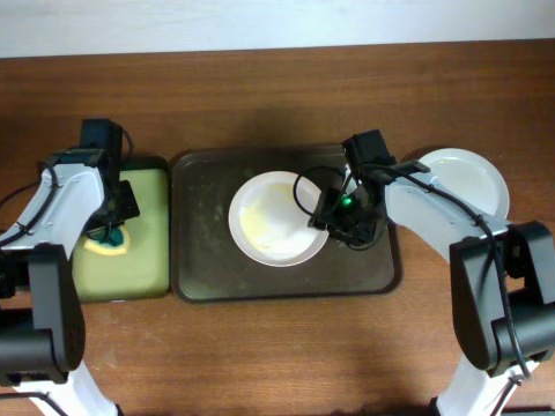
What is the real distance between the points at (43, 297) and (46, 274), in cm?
2.2
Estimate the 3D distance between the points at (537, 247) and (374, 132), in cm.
32.5
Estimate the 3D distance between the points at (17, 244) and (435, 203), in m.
0.438
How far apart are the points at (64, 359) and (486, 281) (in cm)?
39.3
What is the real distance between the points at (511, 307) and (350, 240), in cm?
38.6
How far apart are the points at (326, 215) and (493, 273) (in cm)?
37.3
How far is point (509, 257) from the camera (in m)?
0.525
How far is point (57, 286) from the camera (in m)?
0.474
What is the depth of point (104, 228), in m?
0.831
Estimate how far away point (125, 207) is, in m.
0.842
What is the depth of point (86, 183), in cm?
61.4
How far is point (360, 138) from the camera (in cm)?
76.3
